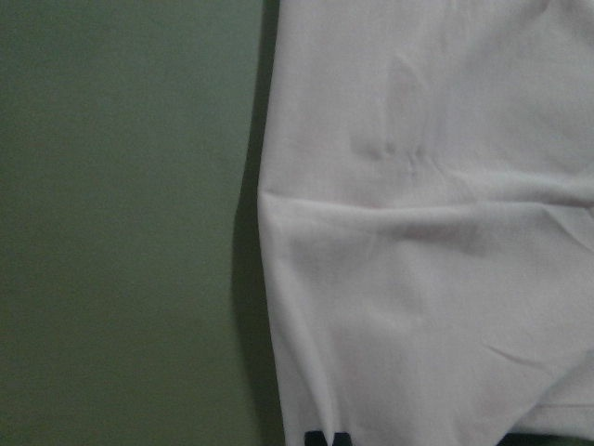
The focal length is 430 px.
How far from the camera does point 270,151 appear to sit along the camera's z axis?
170 millimetres

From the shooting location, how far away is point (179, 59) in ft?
0.536

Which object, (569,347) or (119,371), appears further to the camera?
(569,347)

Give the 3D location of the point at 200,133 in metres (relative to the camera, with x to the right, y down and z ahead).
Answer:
(-0.037, -0.035, 0.164)

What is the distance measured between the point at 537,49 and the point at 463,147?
0.215 feet

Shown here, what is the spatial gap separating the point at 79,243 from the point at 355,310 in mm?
106

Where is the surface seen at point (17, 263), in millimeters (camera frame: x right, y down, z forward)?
(-95, 13, 147)

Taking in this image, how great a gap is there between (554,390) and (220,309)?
15.6cm

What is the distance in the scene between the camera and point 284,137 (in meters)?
0.172

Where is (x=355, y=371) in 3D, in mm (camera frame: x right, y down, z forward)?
(23, 57, 170)

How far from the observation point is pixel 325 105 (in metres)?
0.176

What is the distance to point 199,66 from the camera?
0.165m

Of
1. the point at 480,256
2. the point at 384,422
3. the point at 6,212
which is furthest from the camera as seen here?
the point at 480,256

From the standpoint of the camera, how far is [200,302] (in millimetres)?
161

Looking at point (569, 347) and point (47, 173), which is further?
point (569, 347)

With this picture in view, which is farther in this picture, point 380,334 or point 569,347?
point 569,347

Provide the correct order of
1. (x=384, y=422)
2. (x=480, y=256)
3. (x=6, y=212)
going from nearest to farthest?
(x=6, y=212) < (x=384, y=422) < (x=480, y=256)

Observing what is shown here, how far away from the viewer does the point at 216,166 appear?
165mm

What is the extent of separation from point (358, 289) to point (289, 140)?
2.61 inches

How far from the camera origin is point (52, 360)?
0.485 feet

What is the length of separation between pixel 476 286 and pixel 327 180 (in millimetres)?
82

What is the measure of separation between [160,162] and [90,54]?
45 mm

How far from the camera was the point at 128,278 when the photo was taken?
15.5 cm
